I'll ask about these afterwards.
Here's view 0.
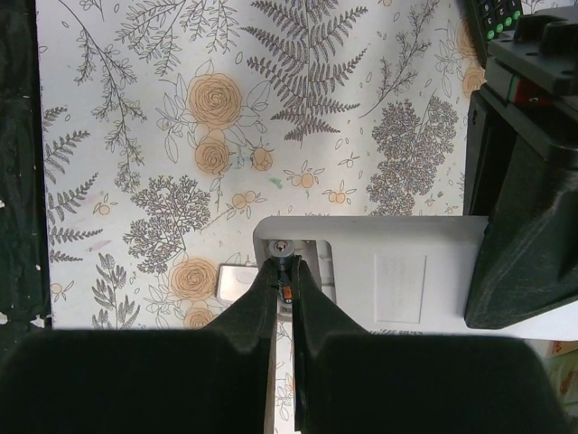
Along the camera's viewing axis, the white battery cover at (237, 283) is 310 millimetres out.
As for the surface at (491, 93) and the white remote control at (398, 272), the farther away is the white remote control at (398, 272).
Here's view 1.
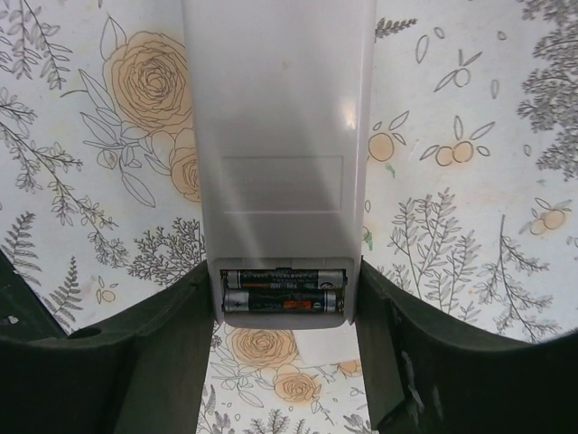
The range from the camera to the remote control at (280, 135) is 105 millimetres.
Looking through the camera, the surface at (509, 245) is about 176 millimetres away.
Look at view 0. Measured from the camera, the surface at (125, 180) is 262 millimetres away.
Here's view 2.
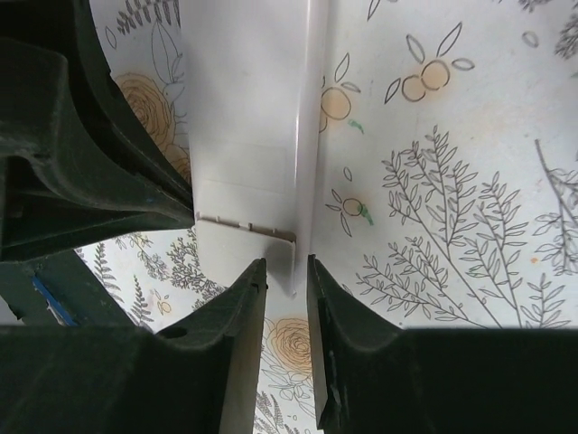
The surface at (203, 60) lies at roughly 130 millimetres from the camera.
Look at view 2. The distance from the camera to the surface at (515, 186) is 126 millimetres.
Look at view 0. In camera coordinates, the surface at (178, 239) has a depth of 287 millimetres.
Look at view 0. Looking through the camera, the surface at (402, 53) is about 296 millimetres away.
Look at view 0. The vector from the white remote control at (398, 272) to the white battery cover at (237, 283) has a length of 201 millimetres.
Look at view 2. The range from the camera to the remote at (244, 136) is 136 millimetres.
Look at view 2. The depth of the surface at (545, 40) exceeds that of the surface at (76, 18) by 28 millimetres.
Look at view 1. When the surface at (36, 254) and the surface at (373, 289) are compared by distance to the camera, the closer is the surface at (373, 289).
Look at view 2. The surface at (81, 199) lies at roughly 89 millimetres from the camera.
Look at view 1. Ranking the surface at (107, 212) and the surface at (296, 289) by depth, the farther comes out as the surface at (107, 212).
